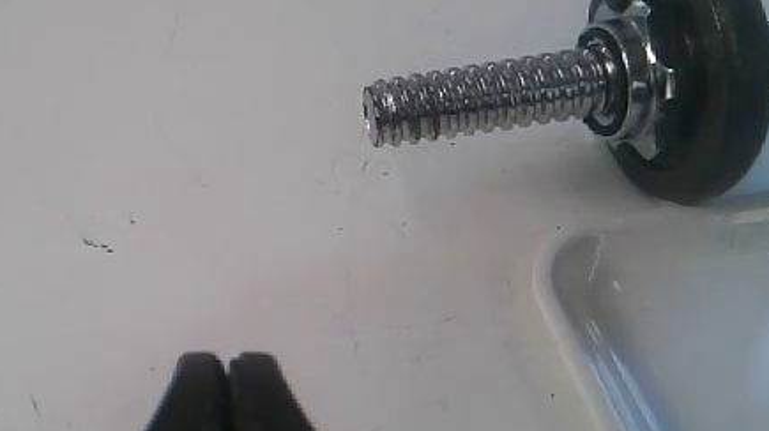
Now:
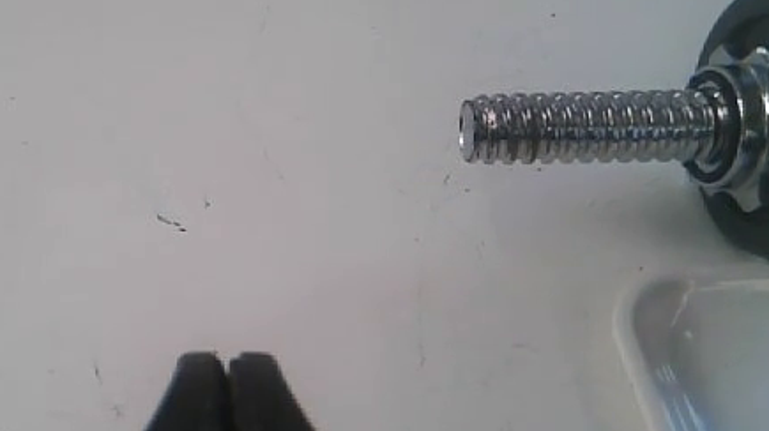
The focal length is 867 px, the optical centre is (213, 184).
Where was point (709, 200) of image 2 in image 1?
[615, 152]
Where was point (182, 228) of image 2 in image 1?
[110, 249]
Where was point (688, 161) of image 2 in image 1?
[586, 117]
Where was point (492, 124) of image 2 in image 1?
[391, 107]
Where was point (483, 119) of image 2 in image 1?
[382, 103]
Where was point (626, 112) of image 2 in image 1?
[518, 78]
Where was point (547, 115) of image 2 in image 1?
[443, 92]
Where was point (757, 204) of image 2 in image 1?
[655, 151]
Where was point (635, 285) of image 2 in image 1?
[553, 244]
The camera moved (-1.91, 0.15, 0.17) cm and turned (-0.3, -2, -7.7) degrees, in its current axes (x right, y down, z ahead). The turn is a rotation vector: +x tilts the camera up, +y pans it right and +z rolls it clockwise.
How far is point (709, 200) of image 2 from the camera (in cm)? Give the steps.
In image 1: (615, 152)
Lens distortion: small
Without the rotation = (615, 152) rotated by (0.3, 2, 7.7) degrees = (653, 204)
Disparity in x = 653 - 709 = -56 px
Pixels from centre = 653 - 213 = 440 px
Depth = (focal length * move right - pixels from centre * move ahead) / disparity = (867 * (-1.91) - 440 * 0.17) / (-56) = (-1655.97 - 74.8) / (-56) = -1730.77 / (-56) = 30.9 cm
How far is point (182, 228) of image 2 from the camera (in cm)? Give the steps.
In image 1: (110, 249)
Lens distortion: small
Without the rotation = (110, 249) rotated by (0.3, 2, 7.7) degrees = (133, 232)
Disparity in x = 133 - 182 = -49 px
Pixels from centre = 133 - 213 = -80 px
Depth = (focal length * move right - pixels from centre * move ahead) / disparity = (867 * (-1.91) - (-80) * 0.17) / (-49) = (-1655.97 - (-13.6)) / (-49) = -1642.37 / (-49) = 33.5 cm
